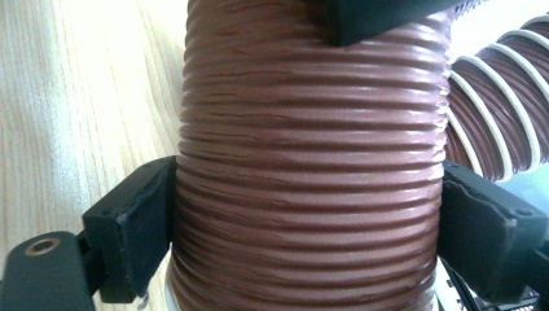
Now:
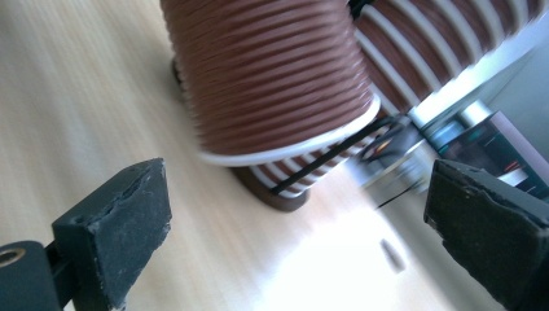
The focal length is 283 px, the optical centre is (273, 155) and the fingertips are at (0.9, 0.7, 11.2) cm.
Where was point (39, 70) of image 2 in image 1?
[46, 60]
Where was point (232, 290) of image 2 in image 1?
out of view
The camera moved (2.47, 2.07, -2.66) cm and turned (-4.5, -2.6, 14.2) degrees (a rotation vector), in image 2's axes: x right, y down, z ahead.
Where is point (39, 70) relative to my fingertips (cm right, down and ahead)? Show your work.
Same point in image 1: (46, 60)
Lens distortion: small
Without the rotation = (46, 60) rotated by (4.5, 2.6, -14.2) degrees = (43, 96)
Shift in y = 96 - 70 = 26 px
Pixels from centre = 96 - 155 = -59 px
Depth = (focal length * move down - pixels from centre * move ahead) / shift = (283 * 2.07 - (-59) * (-2.66)) / 26 = (585.81 - 156.94) / 26 = 428.87 / 26 = 16.5 cm
Right of the camera ≈ -13.8 cm
Down from the camera ≈ -5.0 cm
From the fingertips = (right, down, depth) - fingertips = (-13.8, -5.0, 16.5) - (0.9, 0.7, 11.2) = (-14.7, -5.7, 5.3) cm
Would the fingertips close on that exact spot? no
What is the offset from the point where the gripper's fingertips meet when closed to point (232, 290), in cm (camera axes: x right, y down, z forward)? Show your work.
Same point in image 1: out of view, so can't triangulate
Depth ≈ 16.2 cm
Right of the camera = (x - centre x) * depth / focal length = (232 - 273) * 16.2 / 283 = -2.3 cm
Down from the camera = (y - centre y) * depth / focal length = (290 - 155) * 16.2 / 283 = 7.7 cm
From the fingertips = (right, down, depth) - fingertips = (-2.3, 7.7, 16.2) - (0.9, 0.7, 11.2) = (-3.2, 7.0, 5.0) cm
Would the fingertips close on that exact spot? no
